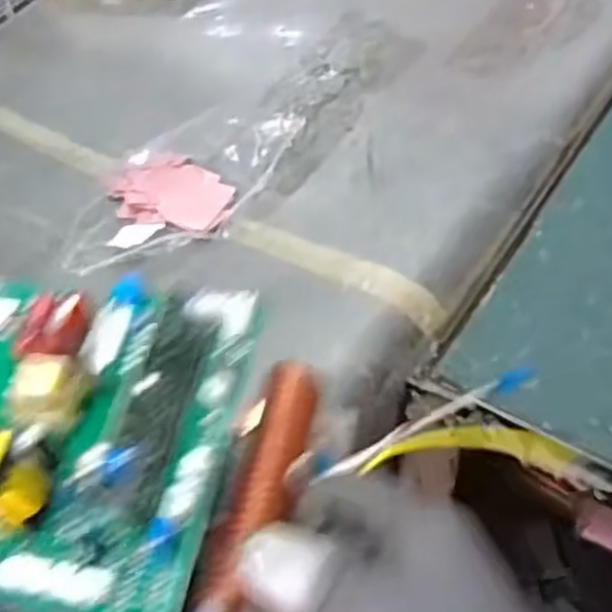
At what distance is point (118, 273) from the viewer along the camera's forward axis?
0.561 m

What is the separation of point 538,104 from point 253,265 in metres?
0.294

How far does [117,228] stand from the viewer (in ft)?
2.053

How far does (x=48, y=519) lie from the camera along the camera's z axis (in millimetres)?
281

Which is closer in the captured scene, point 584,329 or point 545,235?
point 584,329

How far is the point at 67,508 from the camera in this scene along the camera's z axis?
0.929 ft

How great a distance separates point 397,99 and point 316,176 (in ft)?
0.391

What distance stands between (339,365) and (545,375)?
12.6 centimetres

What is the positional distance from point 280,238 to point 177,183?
0.105 metres

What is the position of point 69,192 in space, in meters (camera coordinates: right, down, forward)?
(-0.197, -0.095, 0.664)

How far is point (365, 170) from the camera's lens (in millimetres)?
645

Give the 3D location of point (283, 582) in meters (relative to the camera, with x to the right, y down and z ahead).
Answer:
(-0.008, 0.094, 0.288)

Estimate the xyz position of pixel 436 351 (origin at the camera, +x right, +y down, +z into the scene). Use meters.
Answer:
(0.082, 0.028, 0.532)

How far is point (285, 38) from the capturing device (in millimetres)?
788

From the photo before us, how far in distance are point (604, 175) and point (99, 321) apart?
455mm

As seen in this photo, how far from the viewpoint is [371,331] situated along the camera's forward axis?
54.4cm

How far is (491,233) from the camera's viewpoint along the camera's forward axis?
1.974ft

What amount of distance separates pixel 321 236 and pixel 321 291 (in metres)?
0.066

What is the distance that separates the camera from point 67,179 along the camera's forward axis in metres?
0.677
